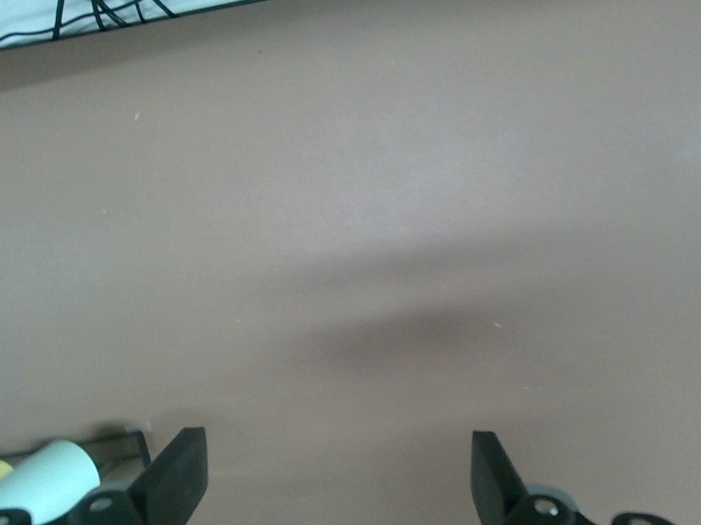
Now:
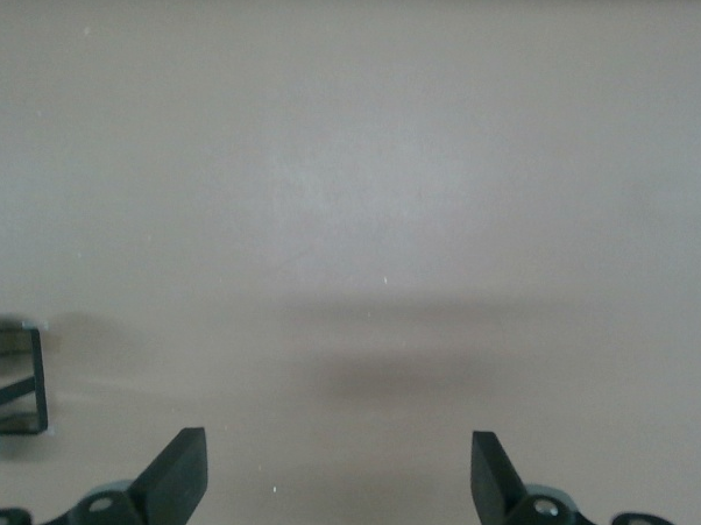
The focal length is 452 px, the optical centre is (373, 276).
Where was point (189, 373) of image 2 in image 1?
[303, 452]
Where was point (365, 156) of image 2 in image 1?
[456, 195]
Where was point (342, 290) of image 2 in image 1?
[453, 342]
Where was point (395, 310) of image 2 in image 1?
[513, 354]
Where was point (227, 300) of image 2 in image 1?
[332, 372]
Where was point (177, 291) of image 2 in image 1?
[278, 371]
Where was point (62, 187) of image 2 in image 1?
[140, 283]
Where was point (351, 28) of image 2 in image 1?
[419, 57]
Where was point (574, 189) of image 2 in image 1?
[696, 190]
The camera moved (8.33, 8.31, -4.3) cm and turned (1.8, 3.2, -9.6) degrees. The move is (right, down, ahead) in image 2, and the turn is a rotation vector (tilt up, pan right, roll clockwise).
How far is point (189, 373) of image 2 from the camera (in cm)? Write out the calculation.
Match in image 1: (303, 452)
Lens distortion: small
Without the rotation = (303, 452) rotated by (-1.8, -3.2, 9.6) degrees = (246, 454)
Disparity in y = 454 - 373 = 81 px
Pixels from centre = 454 - 276 = 178 px
Depth = (focal length * move down - pixels from centre * move ahead) / disparity = (452 * 8.31 - 178 * (-4.3)) / 81 = (3756.12 - (-765.4)) / 81 = 4521.52 / 81 = 55.8 cm
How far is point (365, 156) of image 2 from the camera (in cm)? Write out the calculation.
Match in image 1: (456, 195)
Lens distortion: small
Without the rotation = (456, 195) rotated by (-1.8, -3.2, 9.6) degrees = (441, 223)
Disparity in x = 441 - 365 = 76 px
Pixels from centre = 441 - 373 = 68 px
Depth = (focal length * move right - pixels from centre * move ahead) / disparity = (452 * 8.33 - 68 * (-4.3)) / 76 = (3765.16 - (-292.4)) / 76 = 4057.56 / 76 = 53.4 cm
